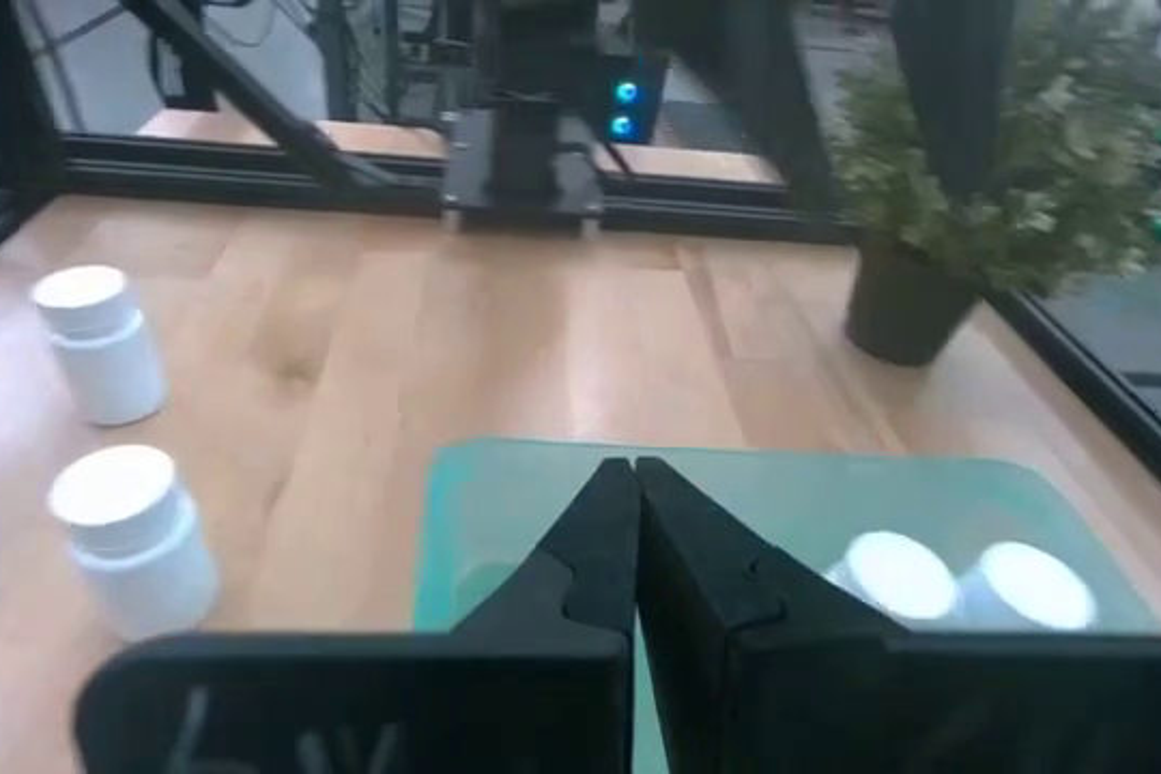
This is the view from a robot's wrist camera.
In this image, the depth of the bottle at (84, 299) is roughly 30.7 cm.
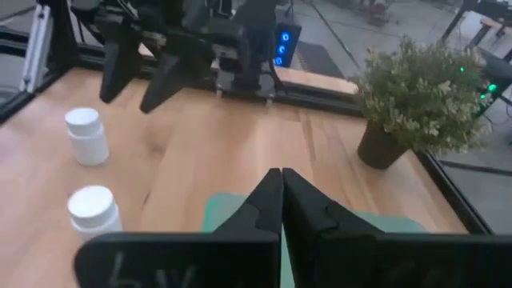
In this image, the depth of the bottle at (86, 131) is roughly 31.4 cm.
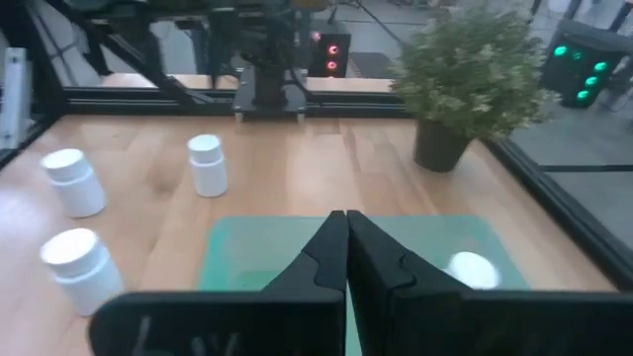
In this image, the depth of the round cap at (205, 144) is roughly 37.0 cm.
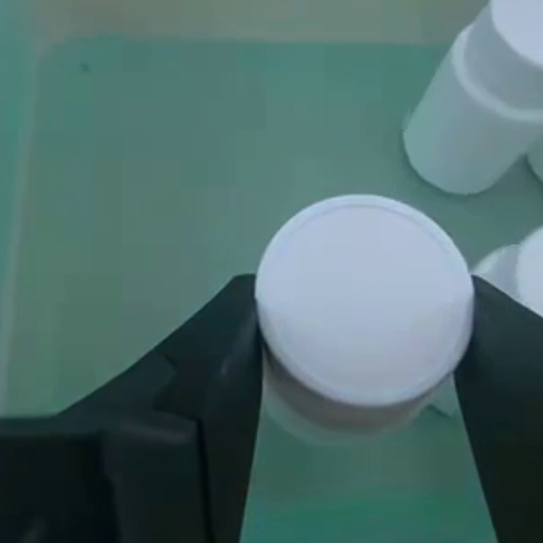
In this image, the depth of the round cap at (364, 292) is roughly 9.4 cm.
